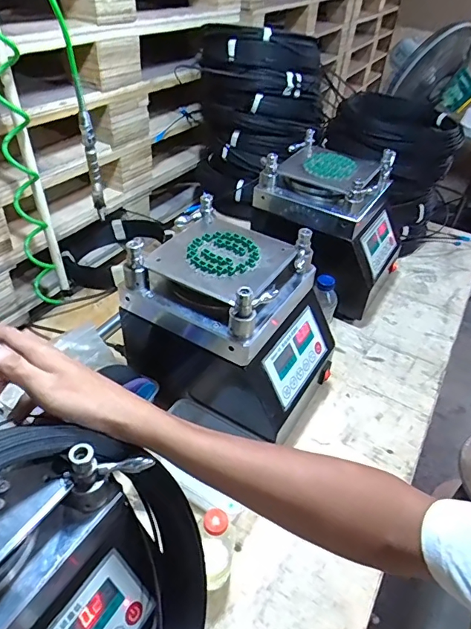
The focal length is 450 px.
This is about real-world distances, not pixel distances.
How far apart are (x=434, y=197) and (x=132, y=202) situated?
0.771 meters

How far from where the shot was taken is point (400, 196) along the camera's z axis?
106.6 centimetres

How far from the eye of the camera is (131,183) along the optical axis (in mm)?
1167

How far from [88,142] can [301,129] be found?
54.9 cm

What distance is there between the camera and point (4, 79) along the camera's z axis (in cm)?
72.5

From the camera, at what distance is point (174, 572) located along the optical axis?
449mm

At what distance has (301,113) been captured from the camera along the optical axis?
3.632 feet

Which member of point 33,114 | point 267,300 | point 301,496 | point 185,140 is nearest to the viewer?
point 301,496

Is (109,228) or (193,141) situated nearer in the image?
(109,228)

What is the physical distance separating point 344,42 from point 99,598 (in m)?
2.240

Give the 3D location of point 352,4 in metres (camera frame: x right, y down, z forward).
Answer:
(0.491, -1.299, 1.877)

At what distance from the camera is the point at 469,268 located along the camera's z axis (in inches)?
44.79

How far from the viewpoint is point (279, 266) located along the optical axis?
63.1cm

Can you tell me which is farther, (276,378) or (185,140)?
(185,140)

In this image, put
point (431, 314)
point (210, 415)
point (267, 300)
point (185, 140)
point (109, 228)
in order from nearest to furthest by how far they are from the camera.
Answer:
point (267, 300) < point (210, 415) < point (431, 314) < point (109, 228) < point (185, 140)

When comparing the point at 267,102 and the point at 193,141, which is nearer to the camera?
the point at 267,102

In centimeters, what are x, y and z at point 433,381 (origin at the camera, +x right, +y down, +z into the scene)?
(38.1, 12.9, 86.1)

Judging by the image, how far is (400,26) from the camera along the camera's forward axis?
2390mm

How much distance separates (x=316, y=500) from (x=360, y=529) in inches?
1.66

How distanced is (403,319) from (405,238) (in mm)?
221

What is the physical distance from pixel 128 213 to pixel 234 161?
1.022ft

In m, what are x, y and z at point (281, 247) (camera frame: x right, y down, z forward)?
(0.070, -0.101, 0.670)

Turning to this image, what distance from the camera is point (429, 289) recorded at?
3.577ft
